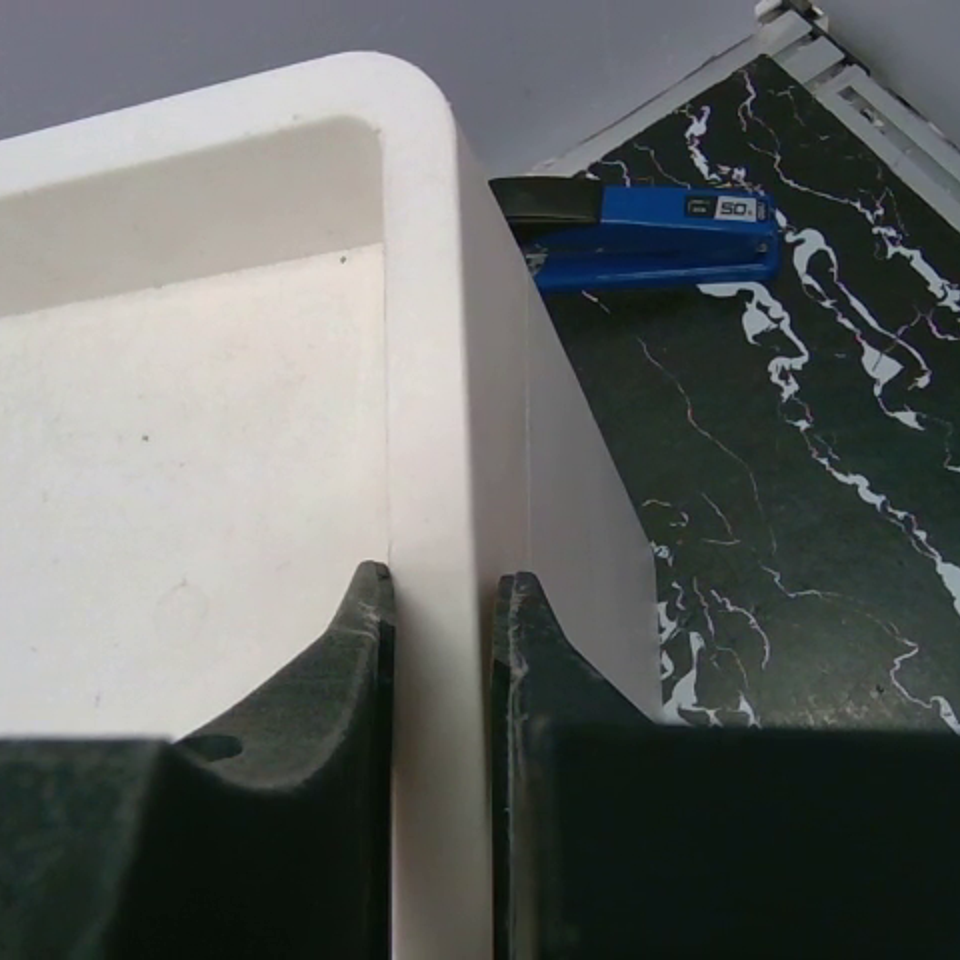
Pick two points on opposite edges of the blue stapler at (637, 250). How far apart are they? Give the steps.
Real size ≈ 4.8 cm
Edge pixels: (634, 187), (639, 287)
Size in pixels = √((639 - 634)² + (287 - 187)²) = 100 px
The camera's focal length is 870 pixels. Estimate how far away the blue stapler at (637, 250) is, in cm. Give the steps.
Depth = focal length · real size / size in pixels = 870 · 4.8 / 100 = 41.8 cm
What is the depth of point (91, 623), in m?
0.183
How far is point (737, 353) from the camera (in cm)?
42.4
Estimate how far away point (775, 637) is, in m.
0.372
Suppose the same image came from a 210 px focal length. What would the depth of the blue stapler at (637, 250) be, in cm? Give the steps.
Depth = focal length · real size / size in pixels = 210 · 4.8 / 100 = 10.1 cm
